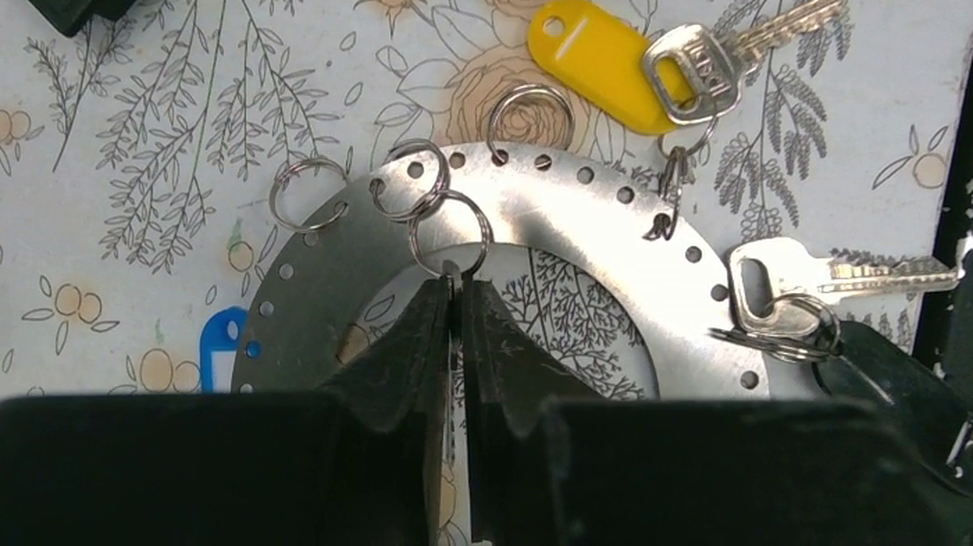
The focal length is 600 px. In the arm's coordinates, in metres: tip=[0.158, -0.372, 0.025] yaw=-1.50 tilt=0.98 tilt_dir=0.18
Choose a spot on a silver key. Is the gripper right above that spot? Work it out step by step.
Silver key: at (716, 63)
Going straight down, the gripper lands at: (470, 292)
Error right in the picture ~ 0.065 m
Error up in the picture ~ 0.060 m
Picture right, in the arm's axes = (cos(yaw), sin(yaw)) = (cos(-1.50), sin(-1.50)) = (0.071, -0.997)
Picture up, in the arm's axes = (-sin(yaw), cos(yaw)) = (0.997, 0.071)
Move = error right * picture right + error up * picture up = 0.065 * (0.071, -0.997) + 0.060 * (0.997, 0.071) = (0.064, -0.061) m
Target = tip + move = (0.158, -0.372) + (0.064, -0.061) = (0.222, -0.433) m
Distance to move = sqrt(0.064**2 + (-0.061)**2) = 0.088 m
Lined up (within 0.02 m)? 0.088 >= 0.02, so no
